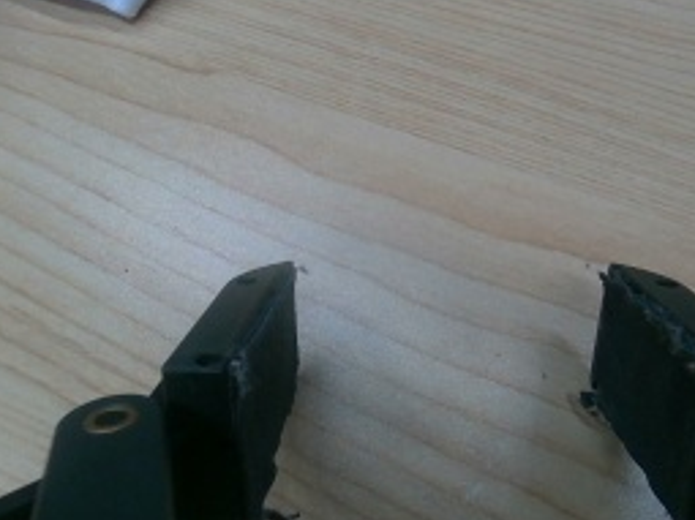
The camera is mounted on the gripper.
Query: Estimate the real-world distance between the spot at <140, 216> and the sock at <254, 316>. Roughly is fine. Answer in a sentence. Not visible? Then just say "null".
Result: null
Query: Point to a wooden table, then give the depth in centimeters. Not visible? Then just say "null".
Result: <521, 134>, 14 cm
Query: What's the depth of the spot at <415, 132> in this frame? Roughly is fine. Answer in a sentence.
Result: From the lens, the spot at <415, 132> is about 14 cm away.
